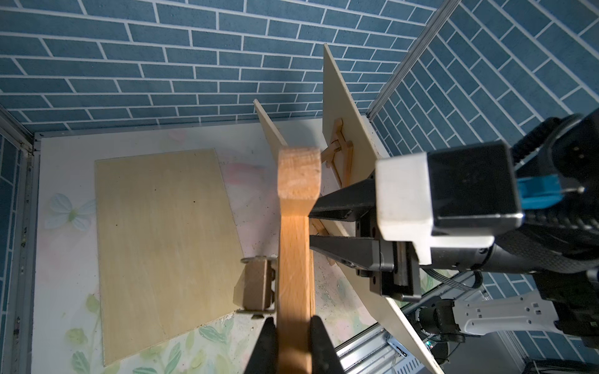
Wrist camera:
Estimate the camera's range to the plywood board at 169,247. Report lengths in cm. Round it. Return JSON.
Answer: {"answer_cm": 51}
